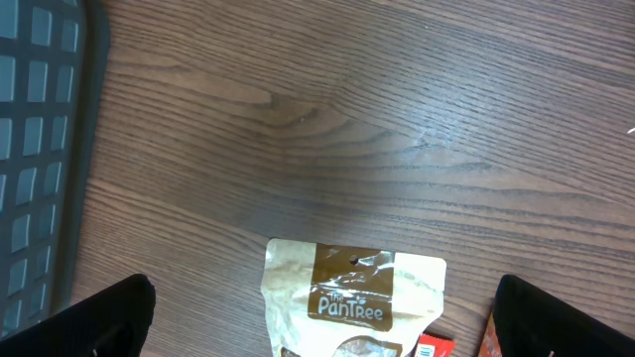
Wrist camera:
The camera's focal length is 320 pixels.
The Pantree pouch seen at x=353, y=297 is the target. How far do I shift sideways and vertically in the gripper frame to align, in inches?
right: 1.2 inches, down: 5.4 inches
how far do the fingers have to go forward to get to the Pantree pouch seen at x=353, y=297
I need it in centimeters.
about 12.9 centimeters
